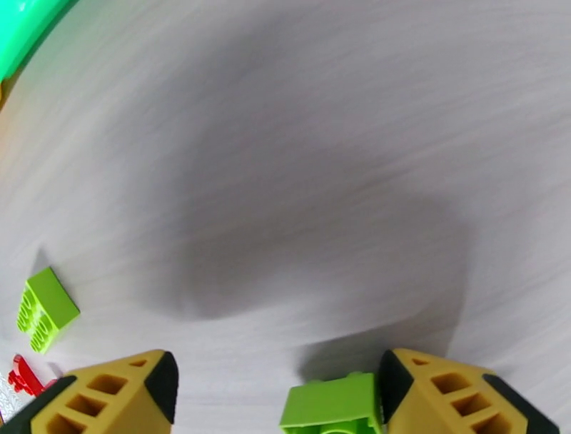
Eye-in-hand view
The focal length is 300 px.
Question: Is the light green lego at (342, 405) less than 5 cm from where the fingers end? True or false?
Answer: true

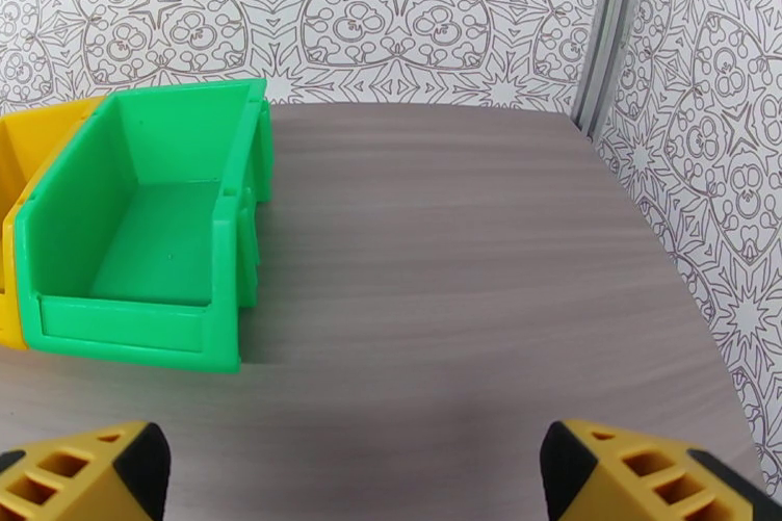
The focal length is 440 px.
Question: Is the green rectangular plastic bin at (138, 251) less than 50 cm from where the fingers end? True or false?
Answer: true

